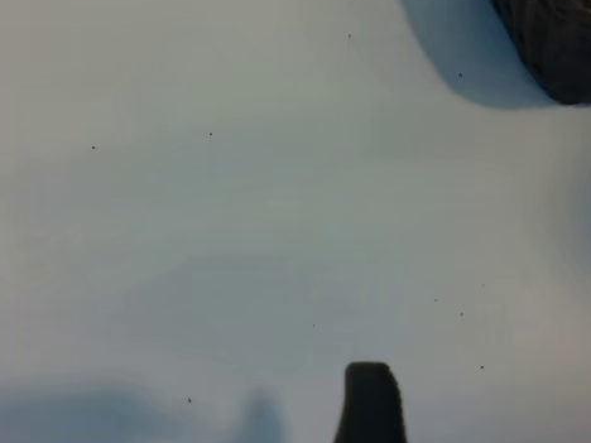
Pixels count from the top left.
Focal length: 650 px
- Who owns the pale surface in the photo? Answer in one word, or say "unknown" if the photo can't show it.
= Unknown
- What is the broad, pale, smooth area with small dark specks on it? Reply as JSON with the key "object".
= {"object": "flat surface"}
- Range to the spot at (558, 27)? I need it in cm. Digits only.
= 29.0
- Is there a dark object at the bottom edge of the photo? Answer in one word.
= Yes
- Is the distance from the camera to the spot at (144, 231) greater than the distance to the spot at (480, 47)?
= no
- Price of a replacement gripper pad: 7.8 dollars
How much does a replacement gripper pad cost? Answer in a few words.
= 7.8 dollars
